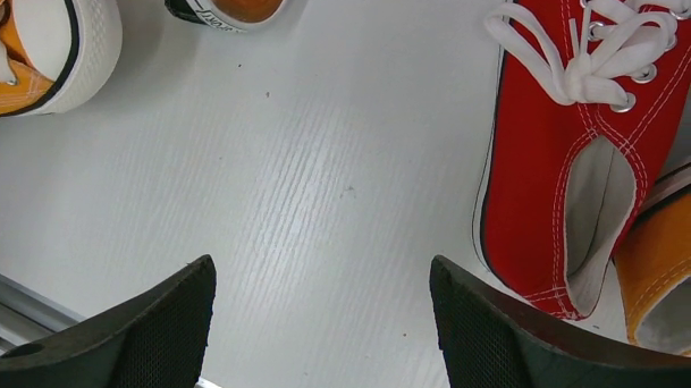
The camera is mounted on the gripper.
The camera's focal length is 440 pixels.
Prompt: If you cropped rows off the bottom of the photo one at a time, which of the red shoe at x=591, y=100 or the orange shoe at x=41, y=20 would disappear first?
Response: The red shoe.

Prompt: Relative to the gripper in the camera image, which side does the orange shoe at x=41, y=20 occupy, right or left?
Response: Left.

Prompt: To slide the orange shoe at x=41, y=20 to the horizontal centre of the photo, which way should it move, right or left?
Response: Right.

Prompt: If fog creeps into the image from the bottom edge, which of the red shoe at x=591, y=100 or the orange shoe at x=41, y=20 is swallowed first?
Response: The red shoe.

